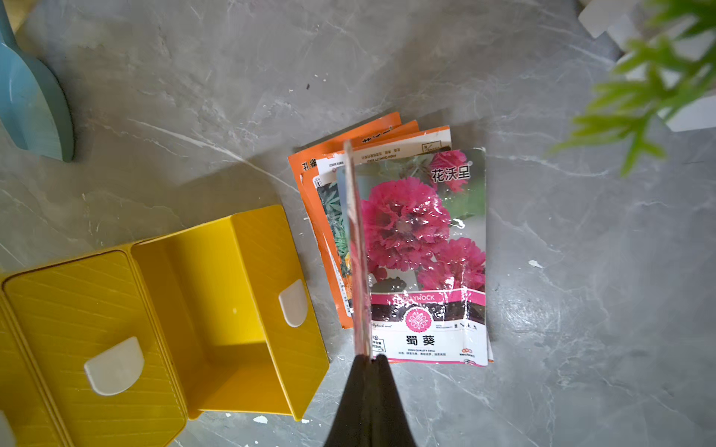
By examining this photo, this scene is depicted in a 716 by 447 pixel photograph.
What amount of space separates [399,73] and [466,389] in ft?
0.907

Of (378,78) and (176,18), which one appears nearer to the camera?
(378,78)

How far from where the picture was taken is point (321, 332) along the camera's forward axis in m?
0.288

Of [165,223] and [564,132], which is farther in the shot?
[165,223]

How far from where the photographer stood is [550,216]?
0.626 feet

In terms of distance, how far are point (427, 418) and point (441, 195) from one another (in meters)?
0.226

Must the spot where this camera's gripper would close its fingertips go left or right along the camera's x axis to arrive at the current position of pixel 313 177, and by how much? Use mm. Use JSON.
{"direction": "left", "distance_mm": 49}

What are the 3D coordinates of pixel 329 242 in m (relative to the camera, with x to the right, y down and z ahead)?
(-0.034, 0.016, 0.245)

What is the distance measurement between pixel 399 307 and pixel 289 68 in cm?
22.9

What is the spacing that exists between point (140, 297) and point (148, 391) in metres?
0.085

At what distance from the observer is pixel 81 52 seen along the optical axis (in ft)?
1.034

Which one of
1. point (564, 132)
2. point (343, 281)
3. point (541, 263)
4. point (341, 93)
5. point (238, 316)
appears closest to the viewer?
point (564, 132)

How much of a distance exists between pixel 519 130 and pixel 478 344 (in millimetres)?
165

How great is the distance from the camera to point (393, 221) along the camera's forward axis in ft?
0.673

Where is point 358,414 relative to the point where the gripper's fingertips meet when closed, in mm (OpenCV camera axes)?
(-2, -4, -30)

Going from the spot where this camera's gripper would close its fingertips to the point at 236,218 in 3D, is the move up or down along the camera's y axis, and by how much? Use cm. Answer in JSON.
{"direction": "up", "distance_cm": 5.5}

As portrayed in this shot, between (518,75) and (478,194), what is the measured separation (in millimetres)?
83

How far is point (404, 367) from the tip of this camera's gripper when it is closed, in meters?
0.193

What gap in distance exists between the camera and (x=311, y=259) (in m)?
0.271

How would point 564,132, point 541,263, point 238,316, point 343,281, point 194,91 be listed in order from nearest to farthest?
point 564,132 → point 541,263 → point 343,281 → point 194,91 → point 238,316

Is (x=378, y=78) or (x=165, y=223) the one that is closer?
(x=378, y=78)

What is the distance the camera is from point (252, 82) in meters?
0.248

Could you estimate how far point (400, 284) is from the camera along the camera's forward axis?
221mm

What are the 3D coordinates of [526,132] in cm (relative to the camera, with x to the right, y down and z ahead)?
(11.8, -6.3, 18.4)

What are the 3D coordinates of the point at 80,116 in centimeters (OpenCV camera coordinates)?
(-38.6, -13.7, 34.1)

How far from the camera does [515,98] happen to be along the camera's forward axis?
0.182 metres

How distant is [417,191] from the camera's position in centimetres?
19.5
